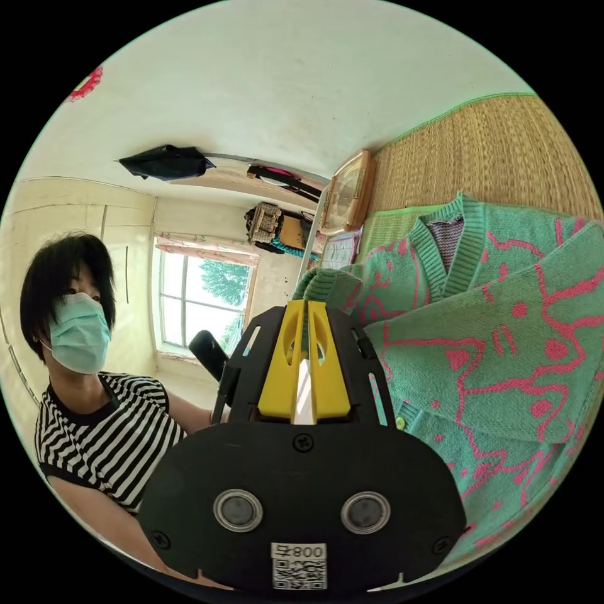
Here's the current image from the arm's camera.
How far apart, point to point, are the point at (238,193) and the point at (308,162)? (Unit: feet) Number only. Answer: 5.4
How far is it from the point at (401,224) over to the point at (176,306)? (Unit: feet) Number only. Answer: 15.5
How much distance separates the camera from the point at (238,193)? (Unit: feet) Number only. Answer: 6.6
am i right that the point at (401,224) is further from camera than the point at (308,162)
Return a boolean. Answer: False
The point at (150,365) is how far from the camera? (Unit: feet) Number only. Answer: 11.4
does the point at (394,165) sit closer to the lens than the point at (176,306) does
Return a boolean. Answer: True
